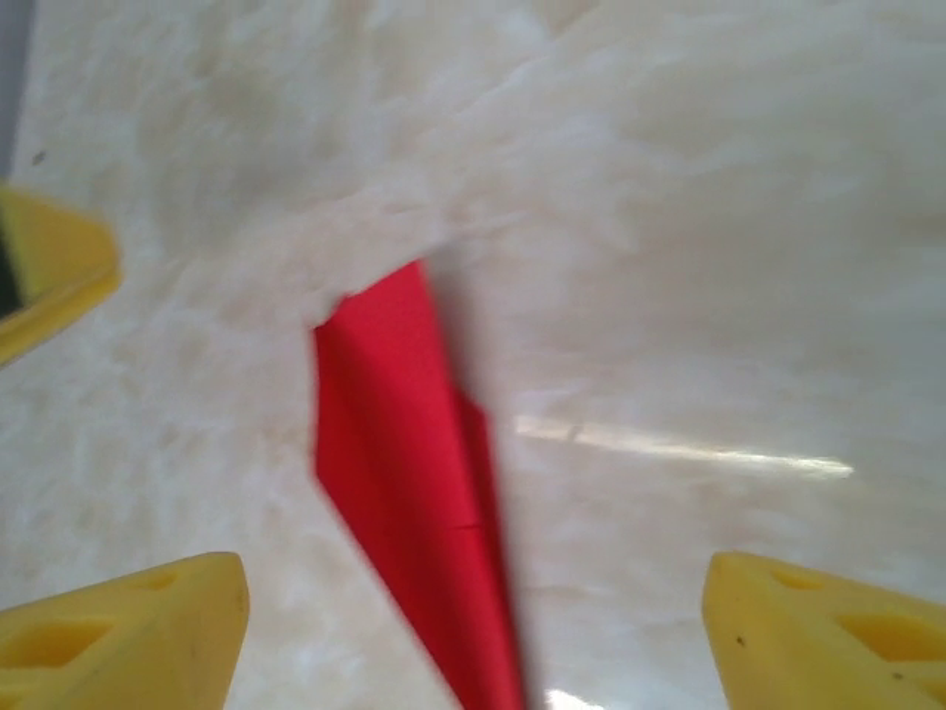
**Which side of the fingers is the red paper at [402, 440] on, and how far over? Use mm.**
27 mm left

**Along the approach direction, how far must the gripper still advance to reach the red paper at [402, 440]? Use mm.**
Around 116 mm

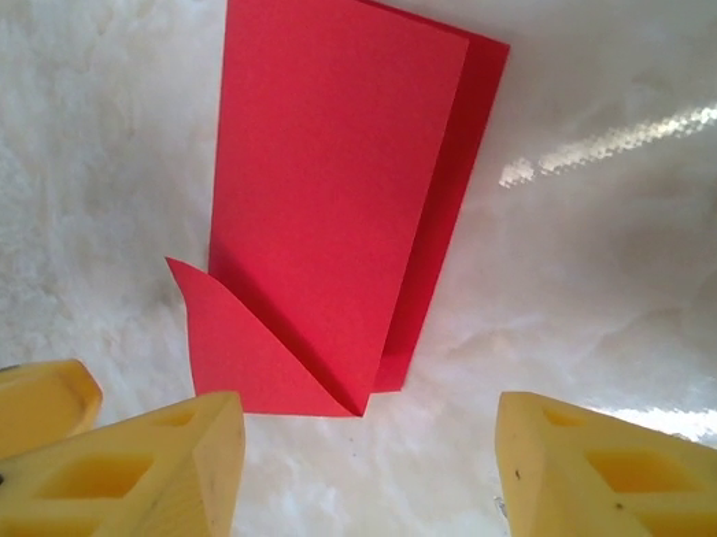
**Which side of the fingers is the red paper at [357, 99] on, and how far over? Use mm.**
3 mm left

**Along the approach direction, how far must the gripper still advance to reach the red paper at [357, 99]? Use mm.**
Around 57 mm

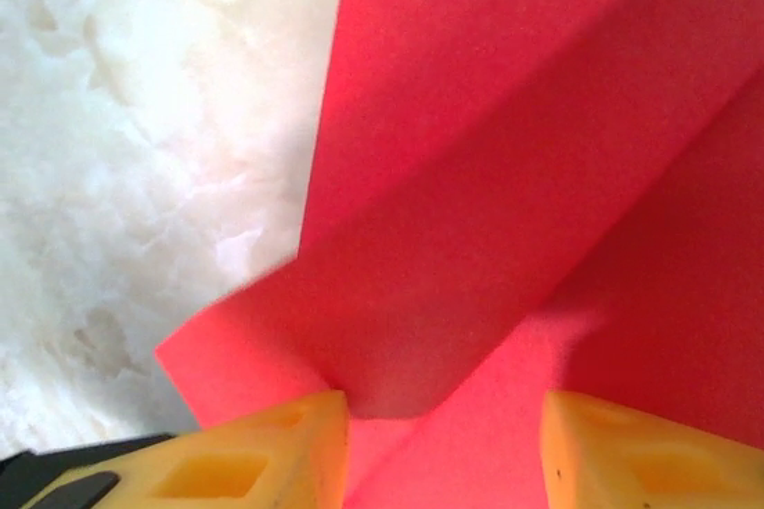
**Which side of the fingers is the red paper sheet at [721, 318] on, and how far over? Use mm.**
35 mm right

